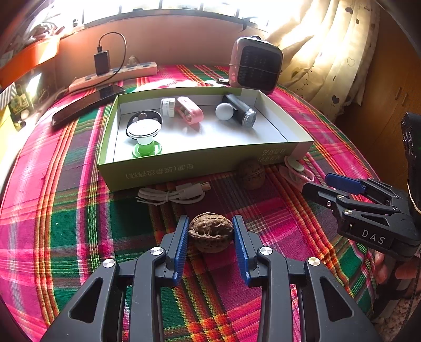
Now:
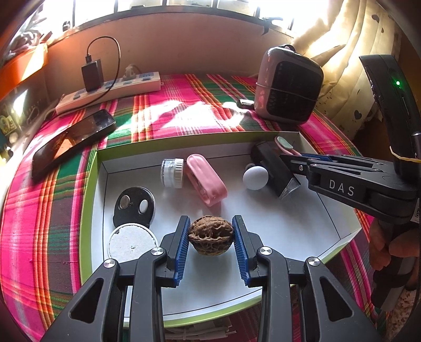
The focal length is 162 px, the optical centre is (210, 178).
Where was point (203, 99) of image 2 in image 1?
[190, 79]
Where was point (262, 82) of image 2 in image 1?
[233, 62]
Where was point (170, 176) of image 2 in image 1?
[166, 109]
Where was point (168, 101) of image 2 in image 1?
[163, 79]
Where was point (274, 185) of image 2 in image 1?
[238, 117]
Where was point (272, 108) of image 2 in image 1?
[242, 80]
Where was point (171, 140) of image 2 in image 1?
[167, 90]
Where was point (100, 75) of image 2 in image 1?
[108, 63]
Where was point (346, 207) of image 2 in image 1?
[298, 131]
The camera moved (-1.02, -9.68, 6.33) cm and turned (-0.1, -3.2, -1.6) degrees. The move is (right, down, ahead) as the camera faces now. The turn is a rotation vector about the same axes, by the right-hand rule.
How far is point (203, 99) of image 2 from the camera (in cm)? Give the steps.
Same point in image 1: (190, 79)
Lens distortion: too large to triangulate
Depth by eye ≈ 28.4 cm
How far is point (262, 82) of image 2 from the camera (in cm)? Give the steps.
Same point in image 1: (233, 62)
Lens distortion: too large to triangulate
Depth by eye ≈ 21.5 cm
